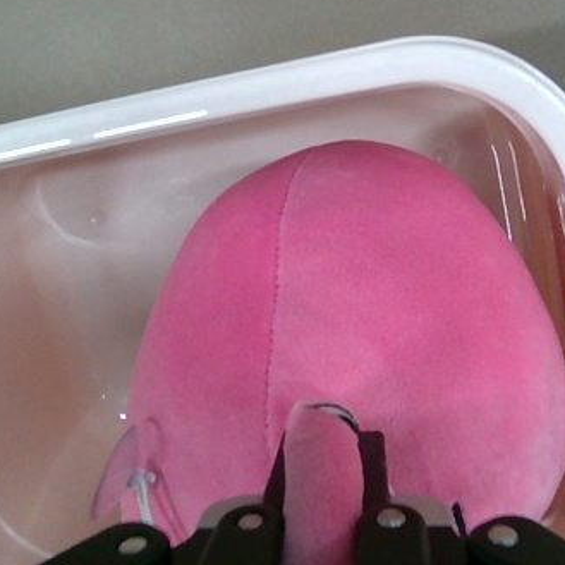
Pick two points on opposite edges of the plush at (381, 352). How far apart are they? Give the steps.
True span ~ 13.2 cm
Edges: (120, 492), (530, 274)
Apparent span = sqrt((530 - 120)**2 + (492 - 274)**2) = 464 px
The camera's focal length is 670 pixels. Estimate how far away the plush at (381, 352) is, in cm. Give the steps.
Depth = focal length * true span / apparent span = 670 * 13.2 / 464 = 19.1 cm
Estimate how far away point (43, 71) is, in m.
0.373
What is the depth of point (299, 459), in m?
0.132
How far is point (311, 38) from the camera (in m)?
0.346
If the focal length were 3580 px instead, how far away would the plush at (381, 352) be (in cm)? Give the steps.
Depth = focal length * true span / apparent span = 3580 * 13.2 / 464 = 101.8 cm
